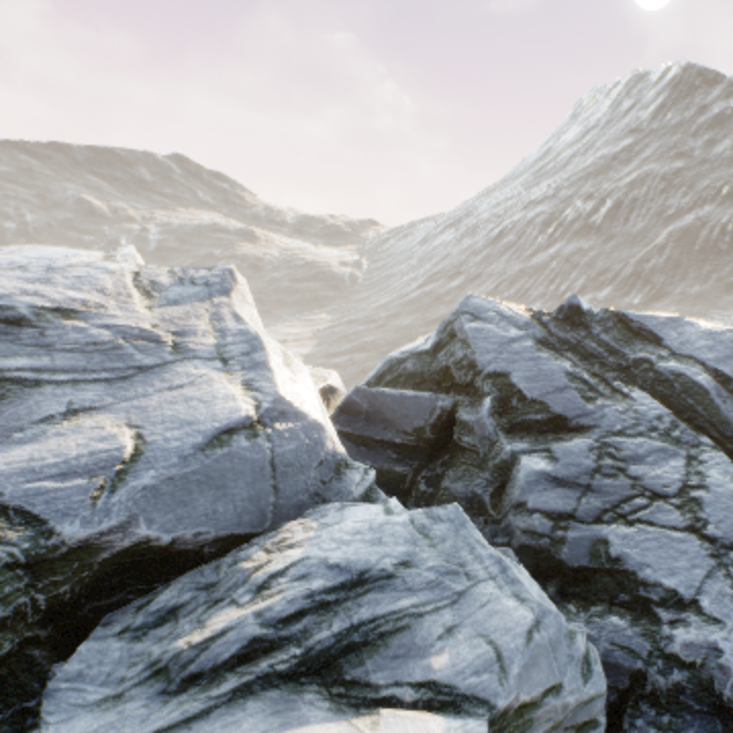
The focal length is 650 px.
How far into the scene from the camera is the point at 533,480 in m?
12.0

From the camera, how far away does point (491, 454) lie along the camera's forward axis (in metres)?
13.8

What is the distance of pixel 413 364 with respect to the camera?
61.2ft

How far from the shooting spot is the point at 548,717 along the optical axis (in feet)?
24.9

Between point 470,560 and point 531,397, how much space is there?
5.44 m

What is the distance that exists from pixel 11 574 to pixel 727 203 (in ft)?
285

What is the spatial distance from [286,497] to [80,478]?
3.13 metres

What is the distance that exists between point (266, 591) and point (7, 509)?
3.59m

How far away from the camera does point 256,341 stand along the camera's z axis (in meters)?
14.3

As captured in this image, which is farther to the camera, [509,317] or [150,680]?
[509,317]

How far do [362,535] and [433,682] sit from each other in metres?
3.12

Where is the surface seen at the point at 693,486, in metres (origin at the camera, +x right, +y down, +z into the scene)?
(6.12, 2.26, 11.33)

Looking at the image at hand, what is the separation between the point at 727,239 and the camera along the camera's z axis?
73047mm

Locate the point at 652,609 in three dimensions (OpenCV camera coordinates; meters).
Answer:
(4.66, 3.96, 9.73)

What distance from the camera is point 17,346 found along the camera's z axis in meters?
13.2

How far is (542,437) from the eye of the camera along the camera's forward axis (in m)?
13.3

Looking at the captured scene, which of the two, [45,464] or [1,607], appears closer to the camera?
[1,607]

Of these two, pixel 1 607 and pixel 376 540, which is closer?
pixel 1 607

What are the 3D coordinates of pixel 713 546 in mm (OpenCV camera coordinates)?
(5946, 3077, 10206)

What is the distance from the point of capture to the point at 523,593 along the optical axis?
8736 mm

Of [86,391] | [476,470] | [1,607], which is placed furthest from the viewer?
[476,470]

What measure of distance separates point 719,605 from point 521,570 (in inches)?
127

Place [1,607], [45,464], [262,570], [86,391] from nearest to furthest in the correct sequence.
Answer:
1. [1,607]
2. [262,570]
3. [45,464]
4. [86,391]
